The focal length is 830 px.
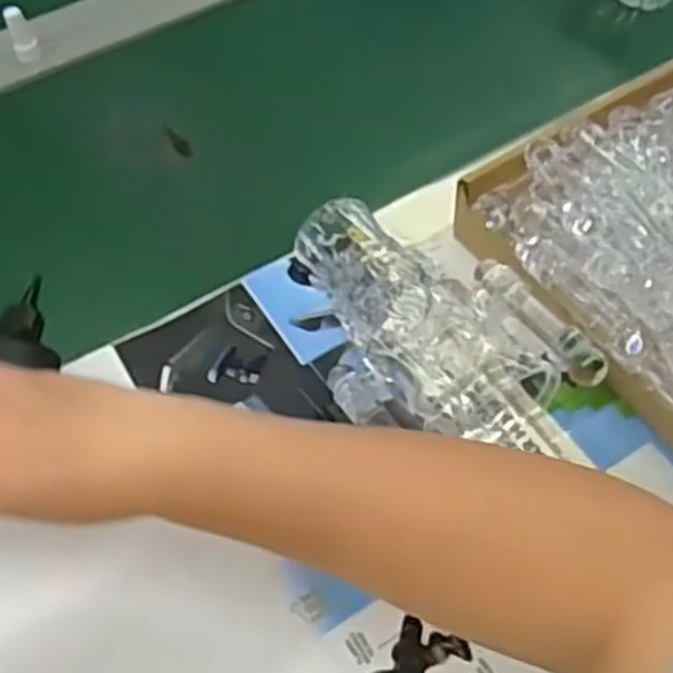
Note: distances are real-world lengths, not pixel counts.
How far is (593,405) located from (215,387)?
0.23 meters

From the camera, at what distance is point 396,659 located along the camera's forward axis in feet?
1.40

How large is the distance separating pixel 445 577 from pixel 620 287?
0.21 metres

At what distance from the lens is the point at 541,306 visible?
489 mm

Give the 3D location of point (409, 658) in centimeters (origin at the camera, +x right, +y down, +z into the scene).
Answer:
(3.6, 15.7, 42.5)

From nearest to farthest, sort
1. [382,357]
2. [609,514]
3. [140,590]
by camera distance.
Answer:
[609,514] → [140,590] → [382,357]

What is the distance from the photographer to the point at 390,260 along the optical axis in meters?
0.50

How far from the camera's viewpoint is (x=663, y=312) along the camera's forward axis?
0.47m

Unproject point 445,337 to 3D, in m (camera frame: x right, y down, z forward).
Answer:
(0.064, 0.000, 0.488)

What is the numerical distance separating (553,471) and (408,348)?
15.6 centimetres

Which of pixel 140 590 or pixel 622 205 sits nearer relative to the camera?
pixel 140 590

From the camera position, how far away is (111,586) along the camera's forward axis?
1.435 ft

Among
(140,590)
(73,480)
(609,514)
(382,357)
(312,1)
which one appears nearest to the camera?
(609,514)

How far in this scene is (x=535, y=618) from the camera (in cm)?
33.3

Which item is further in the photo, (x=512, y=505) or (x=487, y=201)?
(x=487, y=201)

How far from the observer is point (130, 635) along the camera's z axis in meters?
0.43

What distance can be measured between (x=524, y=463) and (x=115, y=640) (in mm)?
224

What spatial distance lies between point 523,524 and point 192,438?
14.9cm

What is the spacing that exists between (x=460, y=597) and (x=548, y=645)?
1.47 inches

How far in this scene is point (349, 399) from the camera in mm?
480

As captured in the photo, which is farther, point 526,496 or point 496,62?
point 496,62

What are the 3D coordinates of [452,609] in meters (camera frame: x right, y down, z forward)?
(0.047, 0.109, 0.348)

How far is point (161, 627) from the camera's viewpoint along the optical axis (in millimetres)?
428
